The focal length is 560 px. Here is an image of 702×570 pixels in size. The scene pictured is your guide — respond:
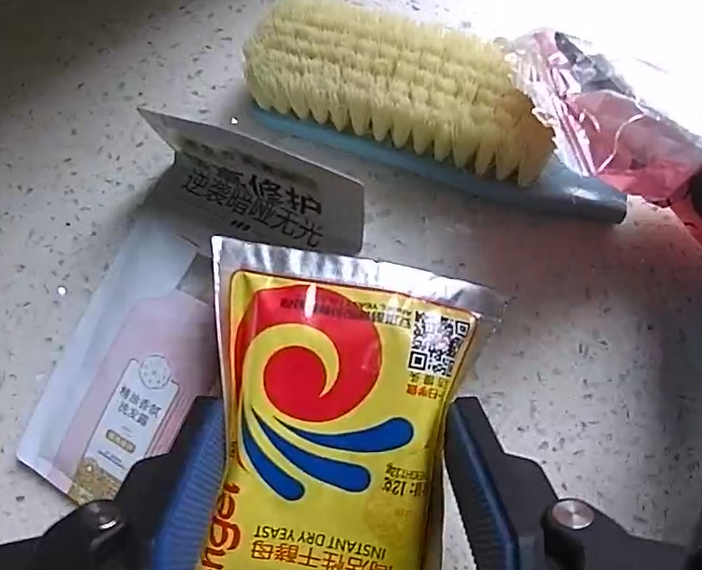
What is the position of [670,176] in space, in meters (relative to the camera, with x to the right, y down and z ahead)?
(0.079, -0.026, 0.118)

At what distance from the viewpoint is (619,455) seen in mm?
130

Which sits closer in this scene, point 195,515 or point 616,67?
point 195,515

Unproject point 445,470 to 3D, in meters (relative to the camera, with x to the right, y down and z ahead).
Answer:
(0.022, 0.043, 0.121)

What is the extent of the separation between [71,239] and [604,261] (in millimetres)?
155

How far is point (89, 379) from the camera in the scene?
13.7 cm

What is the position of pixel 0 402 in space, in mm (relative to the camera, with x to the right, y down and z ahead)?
(-102, 36, 135)

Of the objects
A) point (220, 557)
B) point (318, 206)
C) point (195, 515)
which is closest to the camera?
point (195, 515)

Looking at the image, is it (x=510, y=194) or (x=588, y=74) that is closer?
(x=588, y=74)

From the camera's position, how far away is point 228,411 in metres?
0.12

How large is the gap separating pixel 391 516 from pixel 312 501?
0.059 feet

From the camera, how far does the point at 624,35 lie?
16.8 centimetres

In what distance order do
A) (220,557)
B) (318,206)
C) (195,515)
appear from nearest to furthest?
(195,515) → (220,557) → (318,206)

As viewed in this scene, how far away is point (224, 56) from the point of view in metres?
0.17

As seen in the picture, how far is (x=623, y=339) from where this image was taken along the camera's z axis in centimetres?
13.9

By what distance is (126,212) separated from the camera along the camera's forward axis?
0.495ft

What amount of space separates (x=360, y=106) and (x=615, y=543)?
0.366ft

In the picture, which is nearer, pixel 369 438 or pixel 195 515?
pixel 195 515

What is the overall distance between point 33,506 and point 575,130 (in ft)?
0.57

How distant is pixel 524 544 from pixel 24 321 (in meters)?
0.14

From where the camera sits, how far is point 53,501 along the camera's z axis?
12.8 cm

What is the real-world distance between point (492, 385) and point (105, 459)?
103 mm

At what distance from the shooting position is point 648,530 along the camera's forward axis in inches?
4.88
